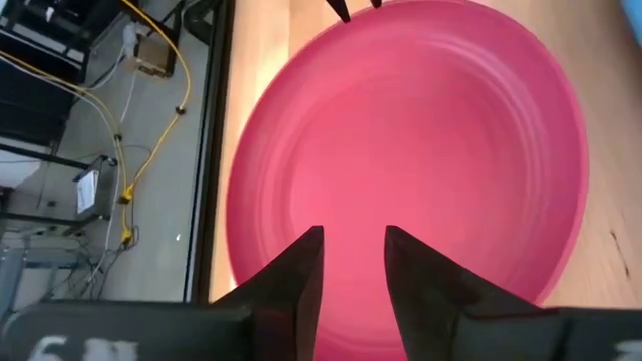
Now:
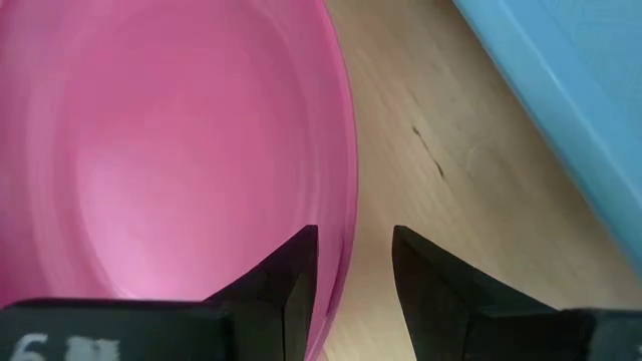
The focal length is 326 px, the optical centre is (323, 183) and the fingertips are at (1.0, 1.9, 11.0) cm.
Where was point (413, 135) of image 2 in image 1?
[610, 239]
